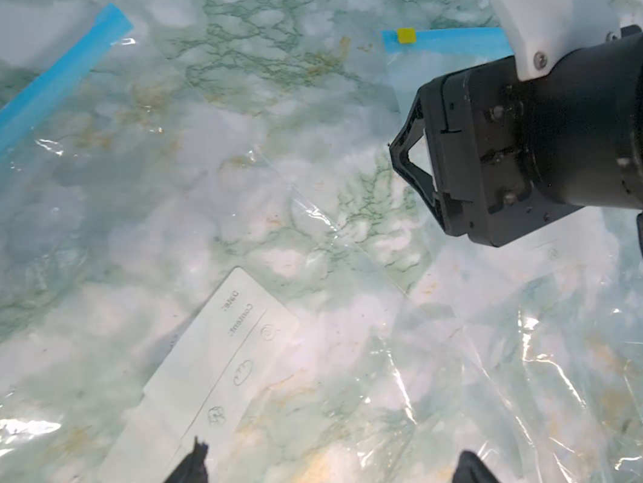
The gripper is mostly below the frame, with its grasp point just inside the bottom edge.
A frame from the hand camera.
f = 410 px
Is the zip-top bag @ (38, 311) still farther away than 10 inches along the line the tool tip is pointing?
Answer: no
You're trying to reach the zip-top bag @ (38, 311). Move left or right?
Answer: left
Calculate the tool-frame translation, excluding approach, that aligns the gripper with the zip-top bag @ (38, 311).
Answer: left: 5.8 inches; down: 1.4 inches
